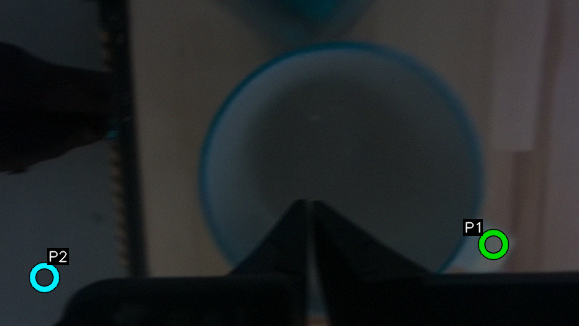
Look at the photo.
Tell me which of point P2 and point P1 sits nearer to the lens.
point P1
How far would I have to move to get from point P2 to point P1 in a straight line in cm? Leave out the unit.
154.8
